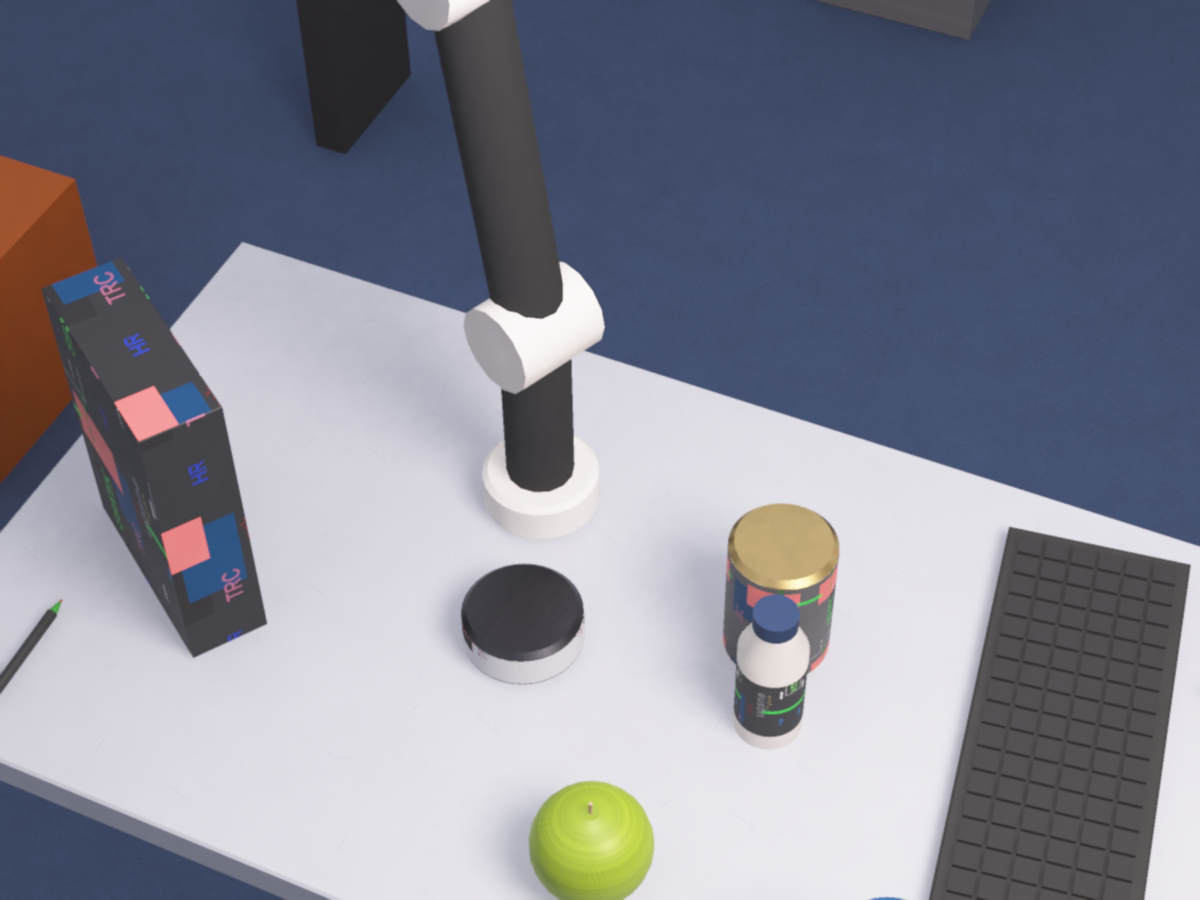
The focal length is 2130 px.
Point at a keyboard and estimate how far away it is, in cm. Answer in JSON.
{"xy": [1065, 726], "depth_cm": 142.4}
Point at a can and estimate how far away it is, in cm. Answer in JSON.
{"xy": [784, 567], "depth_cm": 139.4}
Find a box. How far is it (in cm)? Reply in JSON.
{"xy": [158, 454], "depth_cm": 133.5}
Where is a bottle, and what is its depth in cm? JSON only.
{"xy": [771, 675], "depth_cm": 136.8}
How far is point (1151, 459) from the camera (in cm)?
245.6
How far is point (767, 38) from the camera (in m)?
2.991
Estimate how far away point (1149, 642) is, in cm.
146.6
